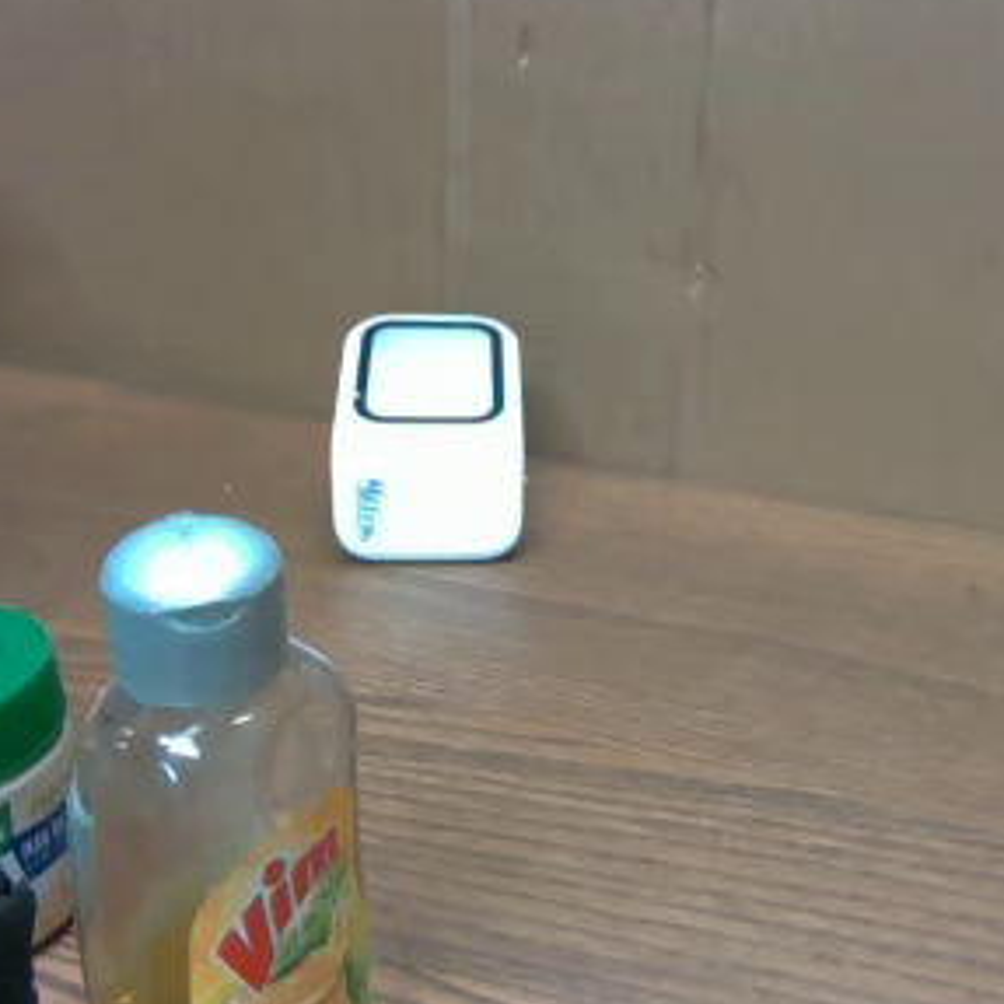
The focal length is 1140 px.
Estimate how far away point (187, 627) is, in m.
0.197
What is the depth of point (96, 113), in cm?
69.9
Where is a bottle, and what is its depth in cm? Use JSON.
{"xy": [215, 851], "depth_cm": 21.4}
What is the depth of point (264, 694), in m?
0.212
